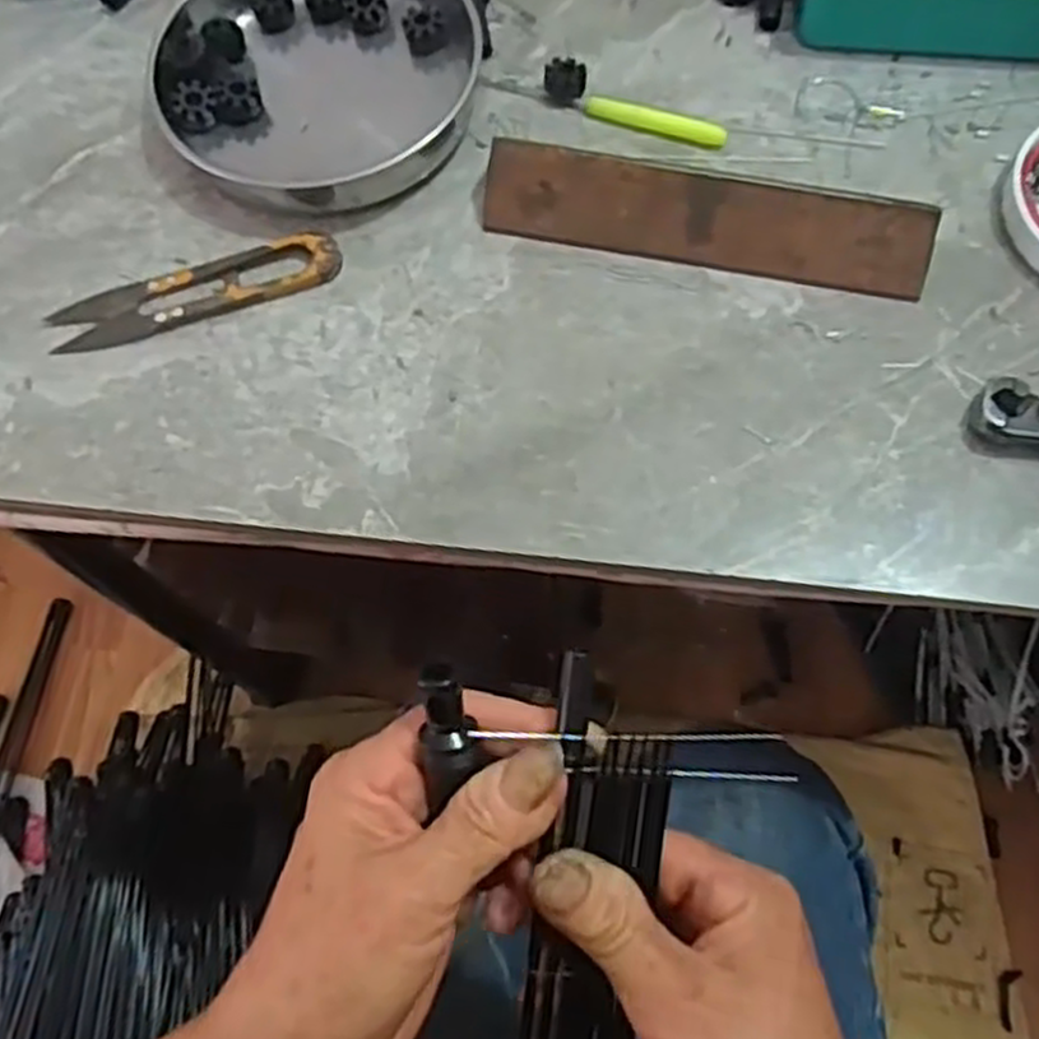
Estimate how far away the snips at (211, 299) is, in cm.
40.0
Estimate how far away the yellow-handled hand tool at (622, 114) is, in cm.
43.5
